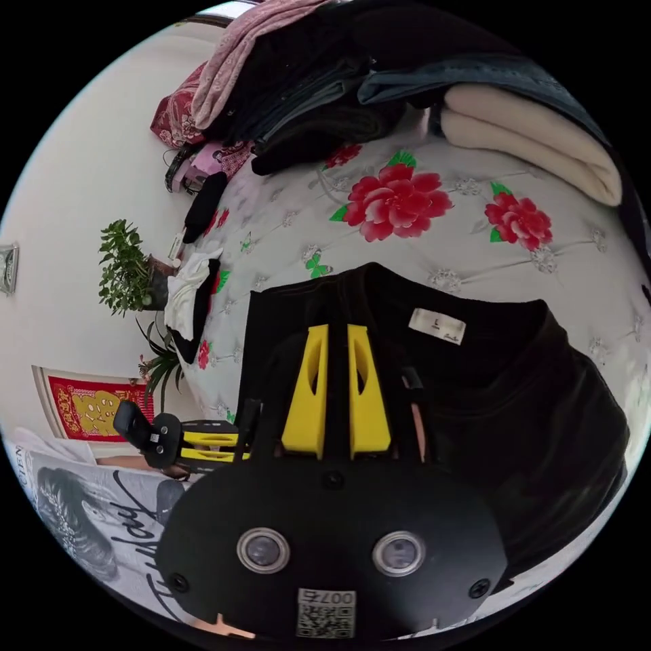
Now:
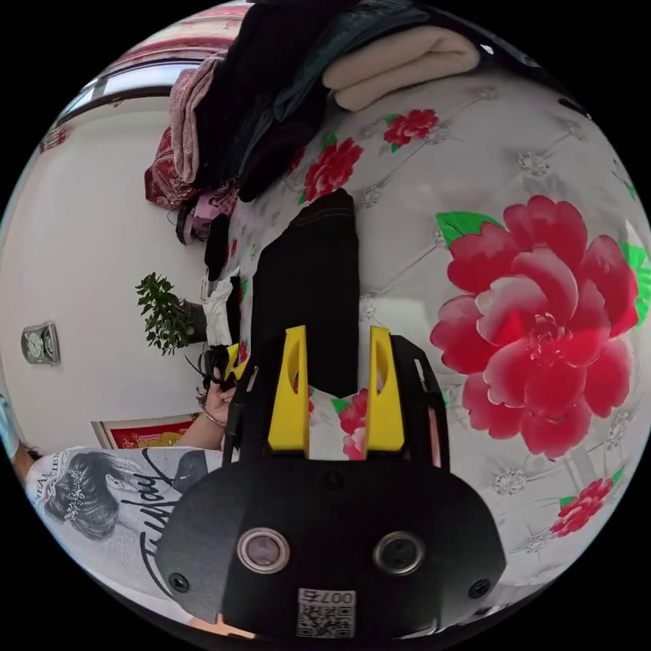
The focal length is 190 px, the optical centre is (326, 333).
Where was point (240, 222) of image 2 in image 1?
[240, 192]
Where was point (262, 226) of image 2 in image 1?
[268, 216]
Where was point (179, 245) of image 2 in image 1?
[164, 191]
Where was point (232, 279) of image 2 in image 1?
[211, 262]
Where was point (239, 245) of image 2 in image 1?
[229, 219]
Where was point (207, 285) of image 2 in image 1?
[179, 244]
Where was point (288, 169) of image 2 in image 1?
[328, 161]
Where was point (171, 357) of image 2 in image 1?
[120, 317]
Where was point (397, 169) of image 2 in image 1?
[488, 270]
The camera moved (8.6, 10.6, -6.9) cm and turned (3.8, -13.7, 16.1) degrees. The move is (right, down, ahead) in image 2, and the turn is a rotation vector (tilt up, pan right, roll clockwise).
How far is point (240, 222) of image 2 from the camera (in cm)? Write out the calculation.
In image 1: (240, 192)
Lens distortion: too large to triangulate
Depth ≈ 72.2 cm
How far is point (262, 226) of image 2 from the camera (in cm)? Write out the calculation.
In image 1: (268, 216)
Lens distortion: too large to triangulate
Depth ≈ 50.5 cm
